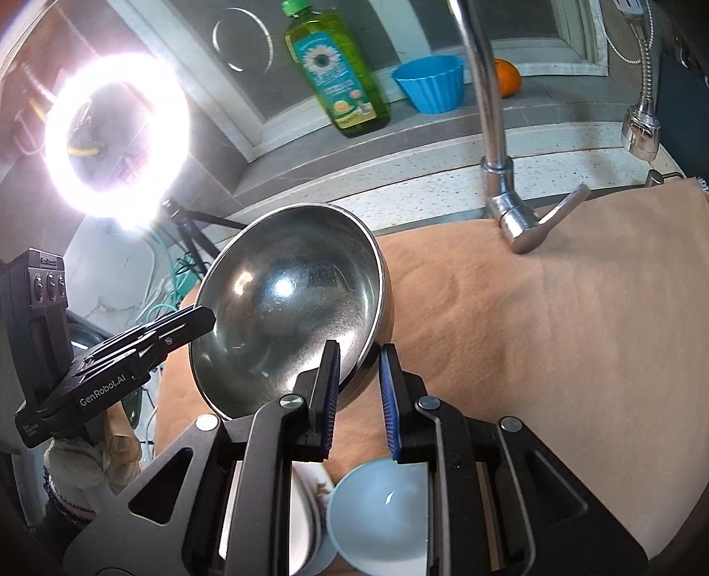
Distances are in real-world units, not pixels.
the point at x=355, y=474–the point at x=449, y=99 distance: 0.44 m
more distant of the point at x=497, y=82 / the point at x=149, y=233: The point at x=149, y=233
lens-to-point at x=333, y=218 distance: 0.16 m
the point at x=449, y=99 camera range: 0.31 m
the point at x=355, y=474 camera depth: 0.16 m
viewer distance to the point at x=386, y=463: 0.16 m
